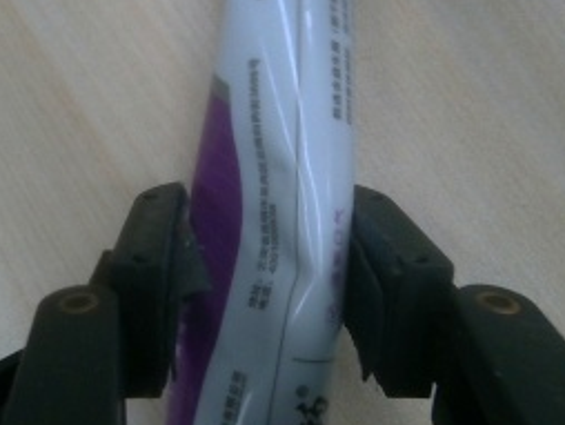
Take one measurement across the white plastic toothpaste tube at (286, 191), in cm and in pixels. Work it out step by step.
True size ≈ 2.8 cm
Endpoints: (193, 181), (352, 199)
Apparent size = √((352 − 193)² + (199 − 181)²) = 160 px
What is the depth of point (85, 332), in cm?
6.1
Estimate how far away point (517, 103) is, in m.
0.117
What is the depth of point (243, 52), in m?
0.076
